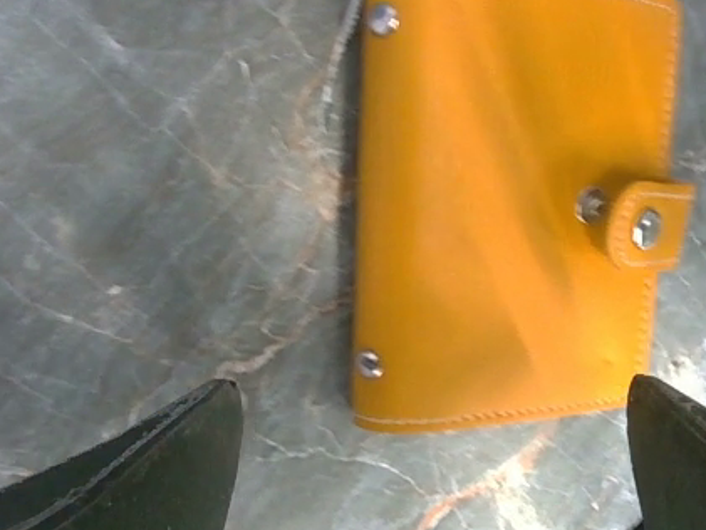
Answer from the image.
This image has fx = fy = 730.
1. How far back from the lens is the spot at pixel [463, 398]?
0.163 m
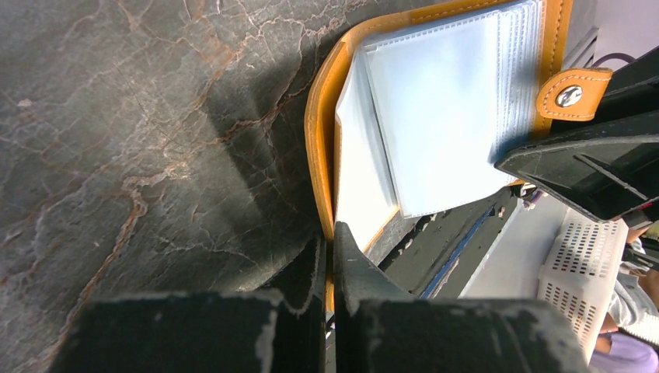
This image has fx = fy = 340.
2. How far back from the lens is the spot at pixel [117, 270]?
0.095 m
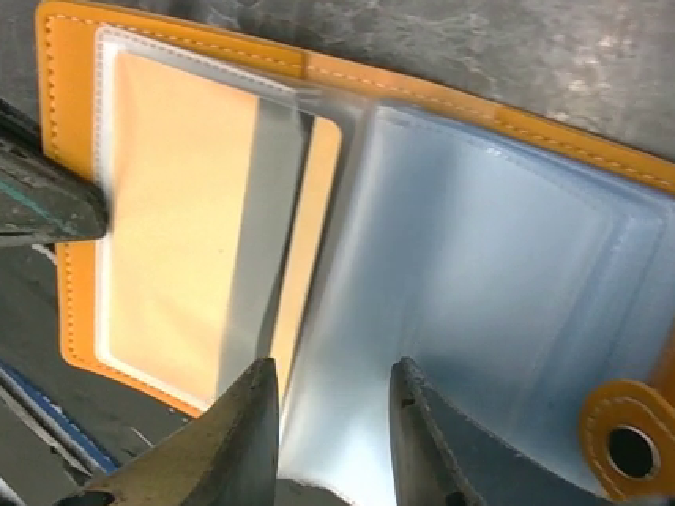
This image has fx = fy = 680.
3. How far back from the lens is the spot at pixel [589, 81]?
0.125 m
